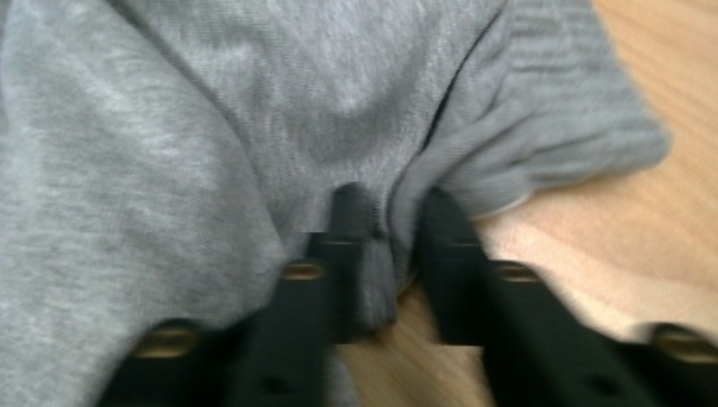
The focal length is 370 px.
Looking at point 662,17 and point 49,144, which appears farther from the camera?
point 662,17

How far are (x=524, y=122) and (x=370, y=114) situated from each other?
4.3cm

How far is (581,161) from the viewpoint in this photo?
9.8 cm

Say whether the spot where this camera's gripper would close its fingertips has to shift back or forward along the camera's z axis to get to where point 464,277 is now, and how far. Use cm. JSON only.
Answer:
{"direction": "back", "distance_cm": 4.0}

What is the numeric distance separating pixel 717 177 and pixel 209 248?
15.7 centimetres

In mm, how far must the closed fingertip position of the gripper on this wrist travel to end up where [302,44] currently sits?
65

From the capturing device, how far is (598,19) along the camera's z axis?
0.12m

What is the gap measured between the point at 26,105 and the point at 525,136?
6.05 inches

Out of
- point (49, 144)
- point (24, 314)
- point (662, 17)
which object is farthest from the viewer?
point (662, 17)

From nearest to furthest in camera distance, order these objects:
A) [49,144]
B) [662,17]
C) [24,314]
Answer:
[24,314], [49,144], [662,17]

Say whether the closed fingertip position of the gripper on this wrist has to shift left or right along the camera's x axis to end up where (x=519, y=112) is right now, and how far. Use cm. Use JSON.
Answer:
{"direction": "right", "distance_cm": 3.6}

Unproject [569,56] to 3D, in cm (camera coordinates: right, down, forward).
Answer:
(6.7, -4.7, 11.7)

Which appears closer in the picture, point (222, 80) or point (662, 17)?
point (222, 80)

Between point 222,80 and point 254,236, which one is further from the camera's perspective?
point 222,80

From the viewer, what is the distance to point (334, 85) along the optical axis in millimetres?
110

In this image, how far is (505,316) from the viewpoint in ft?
0.20

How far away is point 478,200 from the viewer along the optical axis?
96 millimetres

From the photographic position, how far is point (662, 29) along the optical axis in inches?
5.46

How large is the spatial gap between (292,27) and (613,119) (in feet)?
0.34

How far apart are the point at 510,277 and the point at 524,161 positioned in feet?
0.14

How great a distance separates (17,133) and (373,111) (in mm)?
110

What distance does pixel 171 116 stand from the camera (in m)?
0.11

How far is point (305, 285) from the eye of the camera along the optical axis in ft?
0.22

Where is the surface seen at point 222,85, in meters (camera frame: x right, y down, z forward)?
(-0.043, -0.037, 0.115)

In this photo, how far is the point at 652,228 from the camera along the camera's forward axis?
0.371 feet

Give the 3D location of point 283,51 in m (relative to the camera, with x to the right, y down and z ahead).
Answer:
(-0.024, -0.049, 0.119)

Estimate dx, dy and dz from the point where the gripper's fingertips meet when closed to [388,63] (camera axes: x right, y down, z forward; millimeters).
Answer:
(0, -49, 0)
